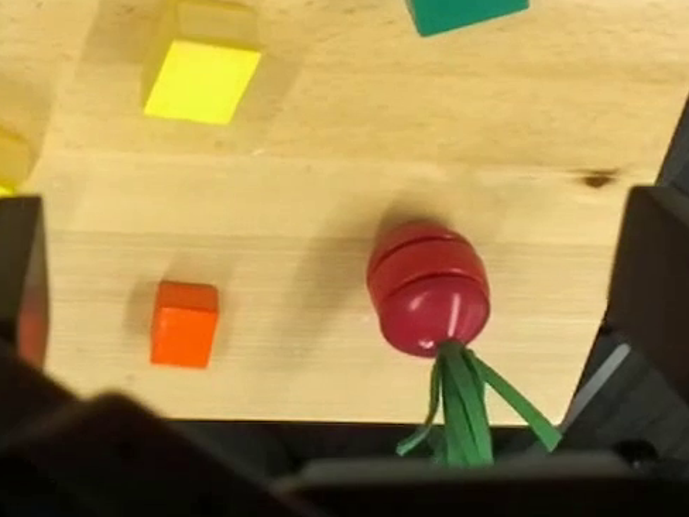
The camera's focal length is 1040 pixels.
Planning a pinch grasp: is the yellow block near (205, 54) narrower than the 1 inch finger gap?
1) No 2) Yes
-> 1
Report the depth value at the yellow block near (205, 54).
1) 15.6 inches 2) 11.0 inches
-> 1
